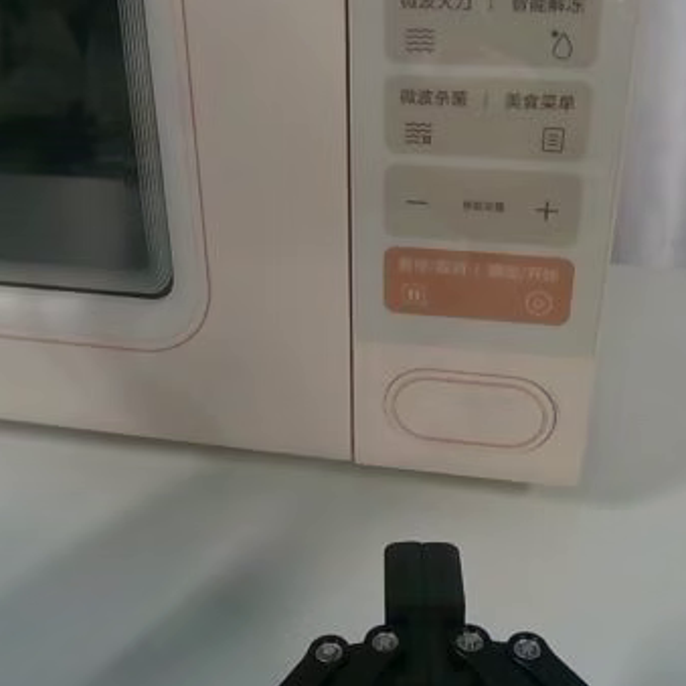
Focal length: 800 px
Question: Need depth of the button from the camera. Roughly is fine.
Answer: 269 millimeters

Question: Can u tell how long the button is
Roughly is fine.
Answer: 57 millimeters

